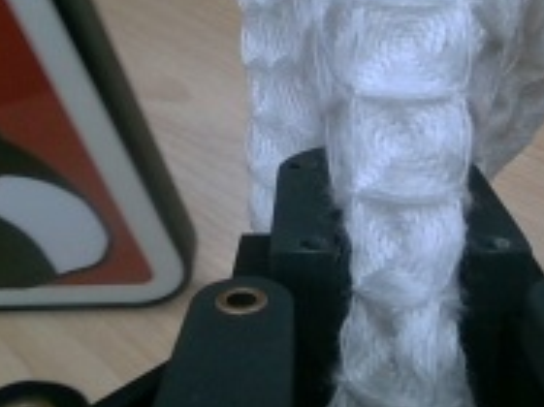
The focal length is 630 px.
Q1. How far does the camera sit from the cloth seen at x=417, y=39 (centimeters)? Tell me briefly.
A1. Close to 7.2 cm.

Q2. Find the depth of point x=333, y=207. I need it in centimeters. Tell me briefly.
A2. Point x=333, y=207 sits about 8.5 cm away.

Q3. What's the front-to-back distance from point x=501, y=47 to point x=120, y=321, relative to the camera (centimeters)? Tell me briefly.
A3. Estimated 14.0 cm.

